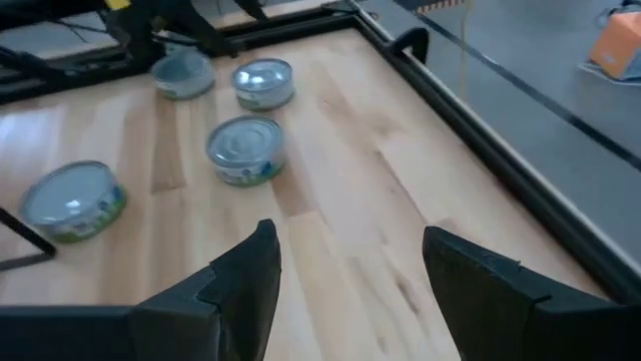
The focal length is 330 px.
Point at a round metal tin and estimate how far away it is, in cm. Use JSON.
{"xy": [245, 151], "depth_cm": 35.0}
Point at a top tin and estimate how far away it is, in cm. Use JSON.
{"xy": [70, 190], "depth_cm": 33.0}
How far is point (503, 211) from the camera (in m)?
0.313
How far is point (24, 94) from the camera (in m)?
0.509
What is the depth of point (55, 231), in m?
0.310
